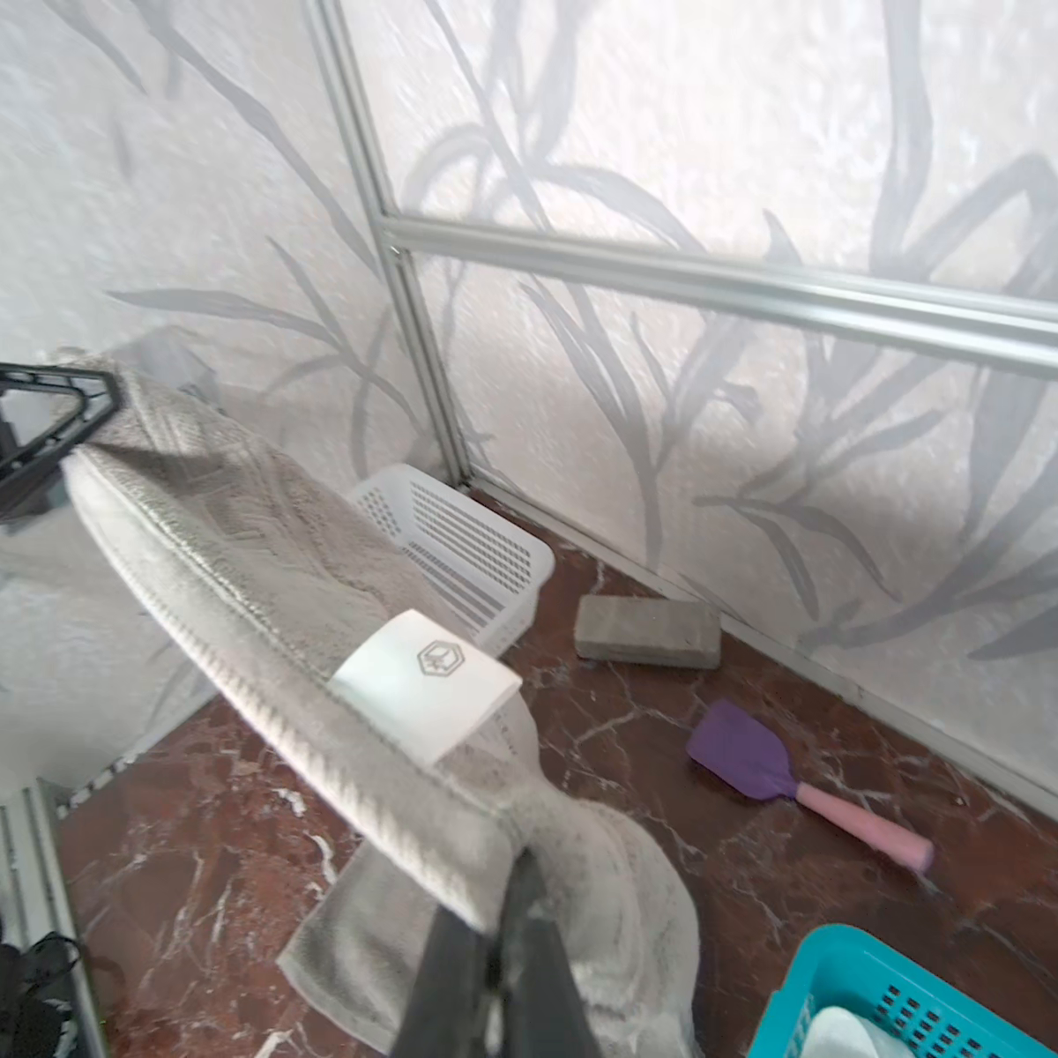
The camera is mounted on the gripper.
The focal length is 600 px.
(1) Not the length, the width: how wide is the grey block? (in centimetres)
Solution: About 7 cm.
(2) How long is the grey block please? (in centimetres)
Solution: About 16 cm.
